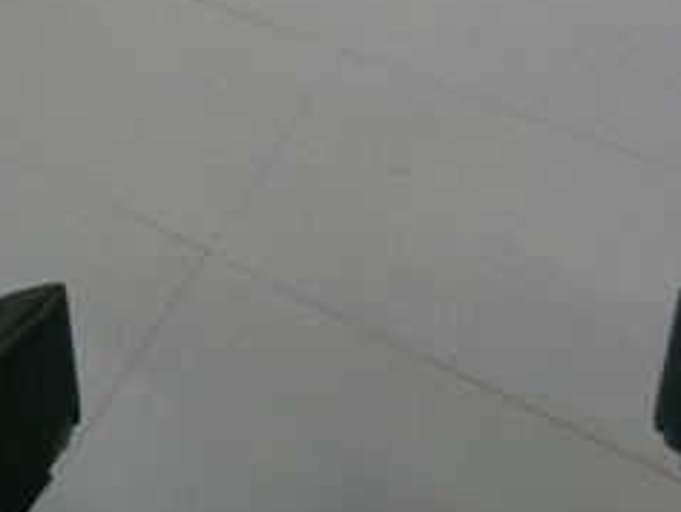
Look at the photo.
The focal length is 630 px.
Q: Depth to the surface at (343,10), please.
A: The z-distance from the camera to the surface at (343,10) is 240 millimetres.
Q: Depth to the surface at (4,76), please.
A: The z-distance from the camera to the surface at (4,76) is 228 millimetres.
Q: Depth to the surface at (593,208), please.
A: The z-distance from the camera to the surface at (593,208) is 200 millimetres.
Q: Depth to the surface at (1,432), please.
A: The z-distance from the camera to the surface at (1,432) is 70 millimetres.
